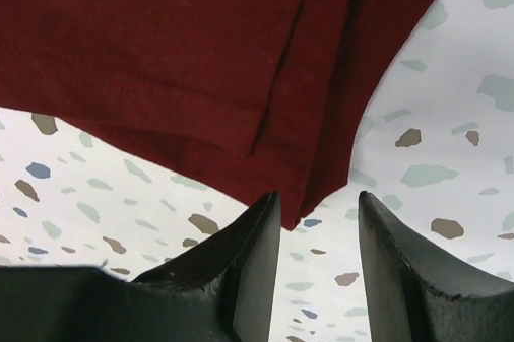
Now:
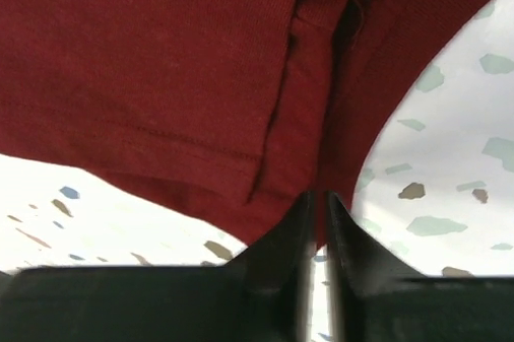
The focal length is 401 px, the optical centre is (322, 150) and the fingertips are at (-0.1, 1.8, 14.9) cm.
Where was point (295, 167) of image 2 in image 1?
[302, 112]
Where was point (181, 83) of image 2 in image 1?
[189, 24]
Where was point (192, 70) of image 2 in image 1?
[203, 8]
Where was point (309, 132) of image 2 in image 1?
[320, 71]
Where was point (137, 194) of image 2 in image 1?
[131, 152]
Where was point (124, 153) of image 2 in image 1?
[122, 103]
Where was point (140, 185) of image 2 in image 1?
[136, 141]
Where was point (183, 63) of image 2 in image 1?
[194, 0]
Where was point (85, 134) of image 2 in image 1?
[81, 81]
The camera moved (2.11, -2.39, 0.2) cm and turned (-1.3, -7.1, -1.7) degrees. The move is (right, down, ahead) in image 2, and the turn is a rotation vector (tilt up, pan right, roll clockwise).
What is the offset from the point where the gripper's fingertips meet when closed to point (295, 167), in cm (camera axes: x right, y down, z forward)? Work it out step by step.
In image 1: (302, 112)
Lens distortion: small
Without the rotation = (302, 112) rotated by (1.3, 7.1, 1.7) degrees = (353, 103)
Shift in y = 103 - 167 = -64 px
Pixels from centre = 103 - 150 = -47 px
Depth = (focal length * move down - pixels from centre * move ahead) / shift = (401 * (-2.39) - (-47) * 0.2) / (-64) = (-958.39 - (-9.4)) / (-64) = -948.99 / (-64) = 14.8 cm
Right of the camera = (x - centre x) * depth / focal length = (295 - 322) * 14.8 / 401 = -1.0 cm
Down from the camera = (y - centre y) * depth / focal length = (167 - 150) * 14.8 / 401 = 0.6 cm
Offset = (right, down, depth) - fingertips = (-1.0, 0.6, 14.8) - (-0.1, 1.8, 14.9) = (-0.9, -1.2, -0.1) cm
Would closing now pinch that exact spot? maybe
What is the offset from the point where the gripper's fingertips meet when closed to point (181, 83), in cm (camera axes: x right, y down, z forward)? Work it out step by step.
In image 1: (189, 24)
Lens distortion: small
Without the rotation = (189, 24) rotated by (1.3, 7.1, 1.7) degrees = (245, 15)
Shift in y = 15 - 83 = -68 px
Pixels from centre = 15 - 150 = -135 px
Depth = (focal length * move down - pixels from centre * move ahead) / shift = (401 * (-2.39) - (-135) * 0.2) / (-68) = (-958.39 - (-27)) / (-68) = -931.39 / (-68) = 13.7 cm
Right of the camera = (x - centre x) * depth / focal length = (181 - 322) * 13.7 / 401 = -4.8 cm
Down from the camera = (y - centre y) * depth / focal length = (83 - 150) * 13.7 / 401 = -2.3 cm
Offset = (right, down, depth) - fingertips = (-4.8, -2.3, 13.7) - (-0.1, 1.8, 14.9) = (-4.7, -4.1, -1.2) cm
Would closing now pinch that exact spot? no
